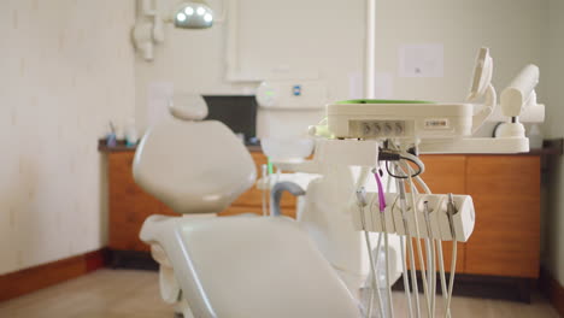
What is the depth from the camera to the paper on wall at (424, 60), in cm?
348.0
